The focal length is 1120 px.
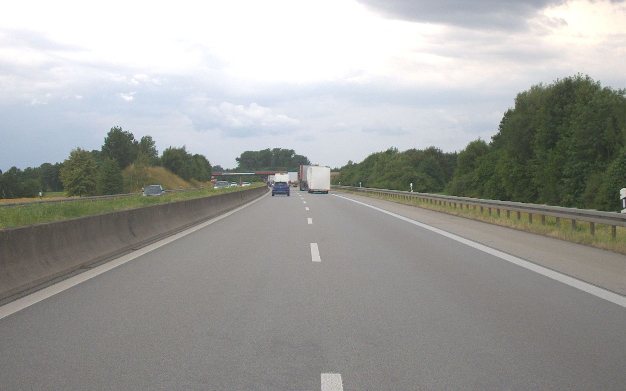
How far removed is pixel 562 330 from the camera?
1127 centimetres

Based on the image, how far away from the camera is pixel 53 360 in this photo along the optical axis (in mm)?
9337

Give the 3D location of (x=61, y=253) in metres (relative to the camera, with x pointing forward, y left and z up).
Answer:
(17.39, 3.88, -0.96)

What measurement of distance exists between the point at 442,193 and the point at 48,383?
5327 centimetres

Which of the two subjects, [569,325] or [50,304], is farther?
[50,304]

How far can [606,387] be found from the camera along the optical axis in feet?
27.0

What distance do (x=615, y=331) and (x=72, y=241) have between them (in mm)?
9876

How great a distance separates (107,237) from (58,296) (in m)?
6.97

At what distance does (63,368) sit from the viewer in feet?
29.3

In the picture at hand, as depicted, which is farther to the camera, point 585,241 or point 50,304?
point 585,241

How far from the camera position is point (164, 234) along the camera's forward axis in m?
28.0

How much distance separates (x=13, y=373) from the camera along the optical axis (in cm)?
871

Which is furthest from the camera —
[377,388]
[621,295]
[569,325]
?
[621,295]

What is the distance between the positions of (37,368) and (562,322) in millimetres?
5714

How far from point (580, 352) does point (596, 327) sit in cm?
190

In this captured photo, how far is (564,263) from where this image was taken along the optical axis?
783 inches

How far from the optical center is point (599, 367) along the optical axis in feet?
29.7

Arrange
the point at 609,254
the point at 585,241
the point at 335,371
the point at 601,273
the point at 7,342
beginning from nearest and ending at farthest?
the point at 335,371 < the point at 7,342 < the point at 601,273 < the point at 609,254 < the point at 585,241

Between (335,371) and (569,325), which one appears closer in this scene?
(335,371)

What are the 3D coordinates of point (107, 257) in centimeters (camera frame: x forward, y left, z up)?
(2010, 367, -118)

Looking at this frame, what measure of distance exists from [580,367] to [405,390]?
181 centimetres

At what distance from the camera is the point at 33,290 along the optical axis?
49.0 feet

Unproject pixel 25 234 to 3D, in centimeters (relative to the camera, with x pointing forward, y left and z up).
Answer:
(1545, 395, -59)
